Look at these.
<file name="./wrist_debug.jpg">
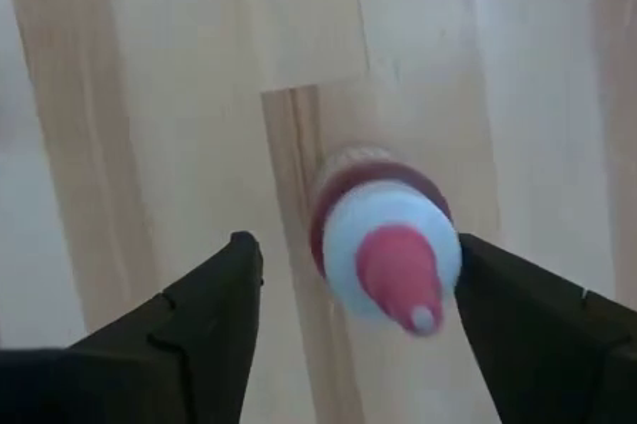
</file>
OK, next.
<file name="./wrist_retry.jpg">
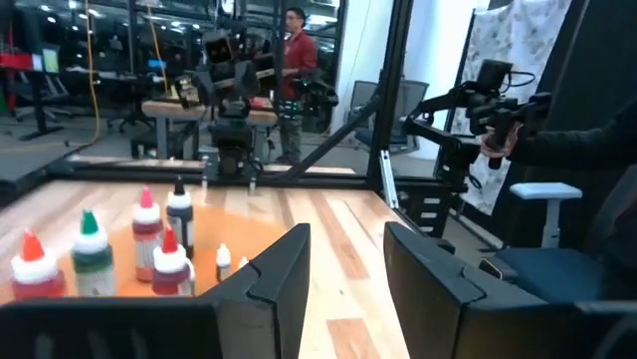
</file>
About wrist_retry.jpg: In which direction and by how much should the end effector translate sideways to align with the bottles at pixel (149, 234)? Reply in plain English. For the bottles at pixel (149, 234): 0.218 m to the left.
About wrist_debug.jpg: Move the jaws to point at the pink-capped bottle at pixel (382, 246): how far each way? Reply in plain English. Approximately 0.002 m to the right and 0.014 m up.
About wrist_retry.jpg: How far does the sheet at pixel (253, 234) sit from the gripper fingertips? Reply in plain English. approx 0.382 m
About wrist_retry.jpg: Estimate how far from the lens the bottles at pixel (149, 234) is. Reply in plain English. Roughly 0.388 m.
